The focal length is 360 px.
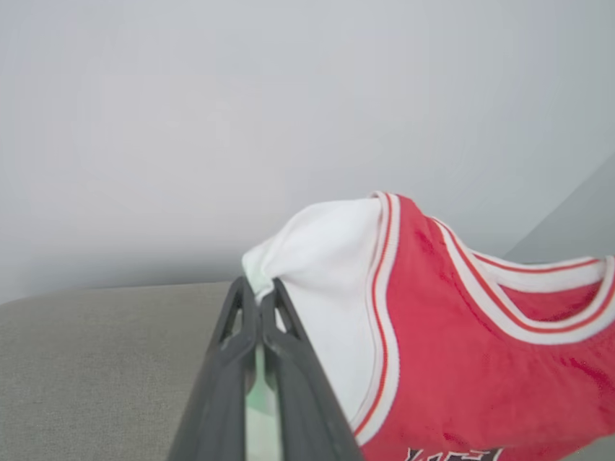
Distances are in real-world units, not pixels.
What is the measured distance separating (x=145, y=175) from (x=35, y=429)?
322 millimetres

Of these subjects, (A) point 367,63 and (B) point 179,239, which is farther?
(B) point 179,239

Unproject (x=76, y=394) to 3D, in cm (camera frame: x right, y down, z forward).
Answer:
(-26.4, 18.9, 36.7)

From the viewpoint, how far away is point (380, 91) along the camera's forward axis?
0.434 meters

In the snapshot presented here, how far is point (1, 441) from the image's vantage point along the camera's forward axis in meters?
0.324

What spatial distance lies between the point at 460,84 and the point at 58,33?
444 millimetres

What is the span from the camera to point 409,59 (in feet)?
1.341

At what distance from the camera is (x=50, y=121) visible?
14.08 inches

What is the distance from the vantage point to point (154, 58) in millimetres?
337

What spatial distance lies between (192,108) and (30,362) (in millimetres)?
360

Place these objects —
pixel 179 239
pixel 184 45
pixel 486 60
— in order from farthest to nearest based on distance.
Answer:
pixel 179 239 → pixel 486 60 → pixel 184 45

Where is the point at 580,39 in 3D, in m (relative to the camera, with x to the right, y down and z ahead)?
(0.318, -0.223, 0.437)

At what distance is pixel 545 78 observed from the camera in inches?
18.56

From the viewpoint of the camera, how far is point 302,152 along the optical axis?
48.1 centimetres

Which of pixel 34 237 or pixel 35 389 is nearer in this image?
pixel 35 389

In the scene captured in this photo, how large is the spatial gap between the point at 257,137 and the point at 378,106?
0.155 metres

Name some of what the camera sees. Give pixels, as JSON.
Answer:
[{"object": "white sleeve", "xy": [326, 249]}]

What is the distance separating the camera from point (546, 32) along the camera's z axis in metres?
0.419
